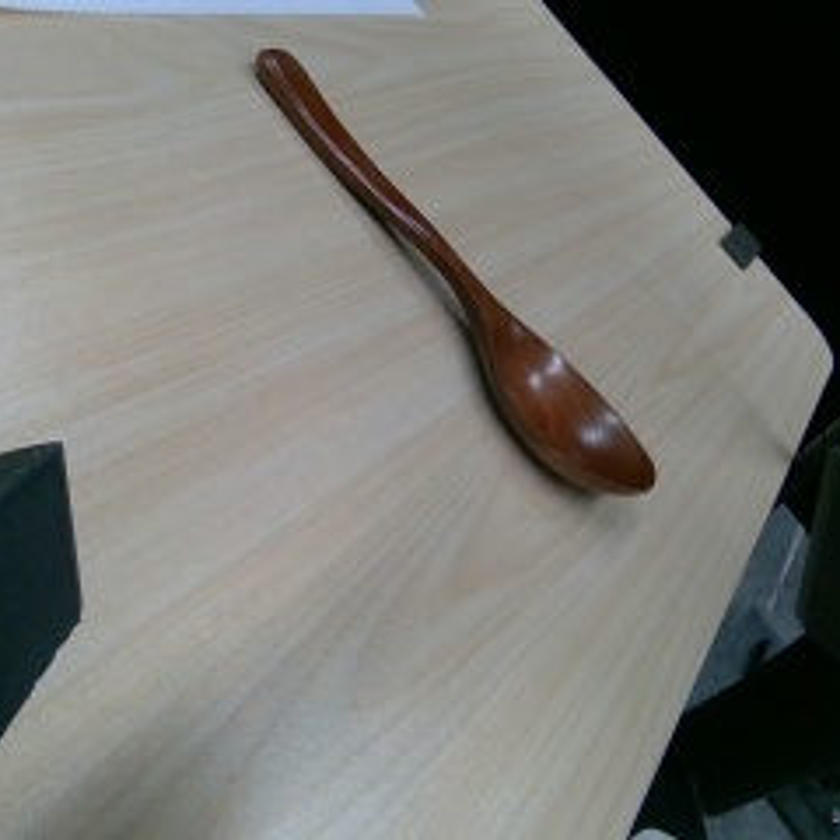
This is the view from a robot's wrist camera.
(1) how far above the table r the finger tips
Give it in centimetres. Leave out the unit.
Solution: 5.9
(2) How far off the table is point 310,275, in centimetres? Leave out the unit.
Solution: 0.0
